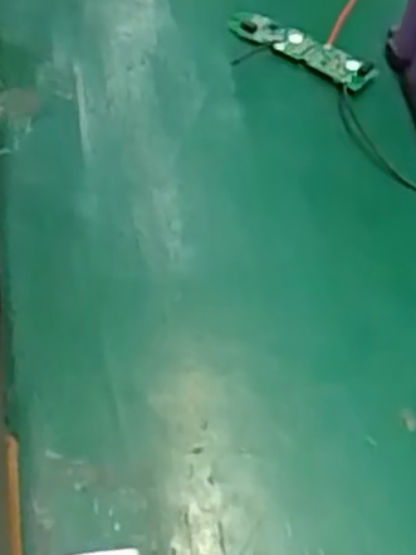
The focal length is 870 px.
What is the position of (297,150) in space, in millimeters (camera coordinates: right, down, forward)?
(44, -63, 437)

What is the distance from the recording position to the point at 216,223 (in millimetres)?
400

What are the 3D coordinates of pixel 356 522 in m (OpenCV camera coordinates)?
(0.056, 0.092, 0.326)

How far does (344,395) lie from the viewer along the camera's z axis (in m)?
0.355

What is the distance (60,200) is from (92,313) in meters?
0.062

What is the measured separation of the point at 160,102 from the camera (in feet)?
1.464

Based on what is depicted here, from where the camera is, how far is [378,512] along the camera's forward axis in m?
0.329

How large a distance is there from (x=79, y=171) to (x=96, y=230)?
0.035 meters

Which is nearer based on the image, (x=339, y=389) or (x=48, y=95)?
(x=339, y=389)

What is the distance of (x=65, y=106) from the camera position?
0.441m

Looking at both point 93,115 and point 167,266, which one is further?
point 93,115

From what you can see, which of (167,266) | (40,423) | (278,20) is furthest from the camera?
(278,20)

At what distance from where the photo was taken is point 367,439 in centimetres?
34.5

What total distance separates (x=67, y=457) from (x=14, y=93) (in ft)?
0.648

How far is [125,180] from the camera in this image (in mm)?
406

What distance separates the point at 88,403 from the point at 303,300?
0.102m

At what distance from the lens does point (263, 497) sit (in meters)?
0.328

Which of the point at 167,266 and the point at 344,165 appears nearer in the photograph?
the point at 167,266

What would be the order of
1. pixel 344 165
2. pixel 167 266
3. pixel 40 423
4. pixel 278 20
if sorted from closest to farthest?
pixel 40 423 → pixel 167 266 → pixel 344 165 → pixel 278 20

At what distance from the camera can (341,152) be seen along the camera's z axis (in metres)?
0.436

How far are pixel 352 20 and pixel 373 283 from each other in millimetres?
263

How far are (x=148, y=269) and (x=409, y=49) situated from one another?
182mm

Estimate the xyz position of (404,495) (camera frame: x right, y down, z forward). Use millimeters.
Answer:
(76, 84, 335)
